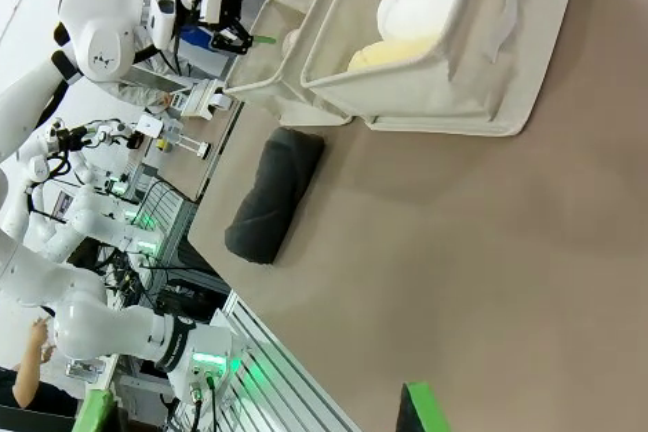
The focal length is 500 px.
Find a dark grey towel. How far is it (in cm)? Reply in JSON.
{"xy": [276, 193], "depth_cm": 72.9}
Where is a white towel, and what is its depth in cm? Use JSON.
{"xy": [429, 3], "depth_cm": 48.2}
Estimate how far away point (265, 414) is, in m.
0.92
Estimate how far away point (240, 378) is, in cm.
105.2
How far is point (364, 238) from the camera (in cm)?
58.8
